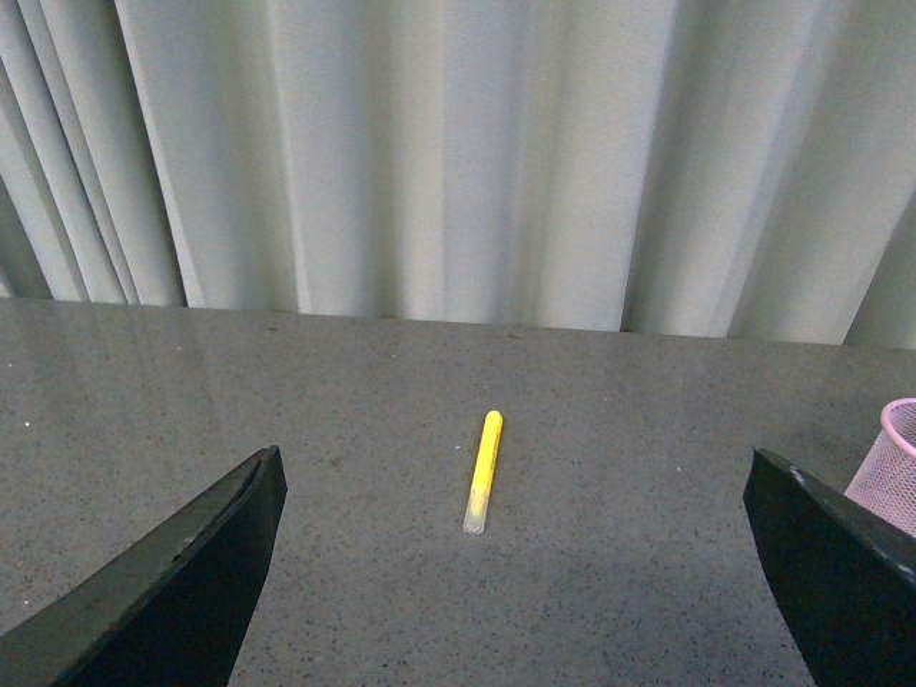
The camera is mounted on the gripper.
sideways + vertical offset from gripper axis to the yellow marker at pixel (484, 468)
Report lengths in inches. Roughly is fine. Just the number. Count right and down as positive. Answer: (1, 10)
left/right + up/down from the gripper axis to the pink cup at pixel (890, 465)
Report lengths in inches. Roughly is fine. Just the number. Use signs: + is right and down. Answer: (12, 8)
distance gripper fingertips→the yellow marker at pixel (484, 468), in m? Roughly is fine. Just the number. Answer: 0.37
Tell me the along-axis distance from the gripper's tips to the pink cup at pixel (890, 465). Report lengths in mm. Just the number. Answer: 226
